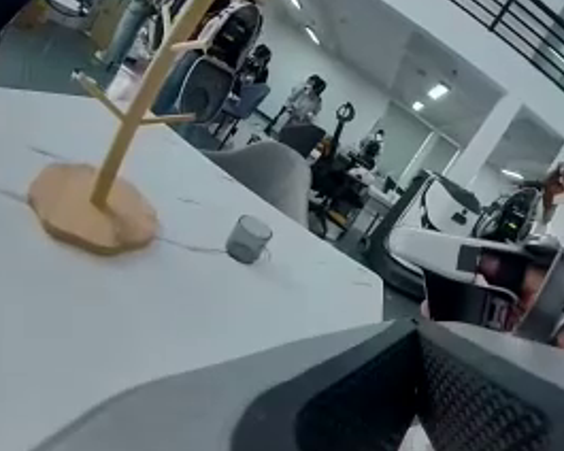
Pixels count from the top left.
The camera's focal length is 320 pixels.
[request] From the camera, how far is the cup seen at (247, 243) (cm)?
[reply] 49.9 centimeters.
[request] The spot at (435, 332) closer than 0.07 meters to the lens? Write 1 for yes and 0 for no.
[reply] 0
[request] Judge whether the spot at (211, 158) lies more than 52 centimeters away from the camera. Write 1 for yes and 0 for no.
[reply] 1
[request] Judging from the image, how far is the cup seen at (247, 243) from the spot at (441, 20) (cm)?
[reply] 373.1 centimeters.
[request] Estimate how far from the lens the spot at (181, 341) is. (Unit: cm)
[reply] 33.4 centimeters.
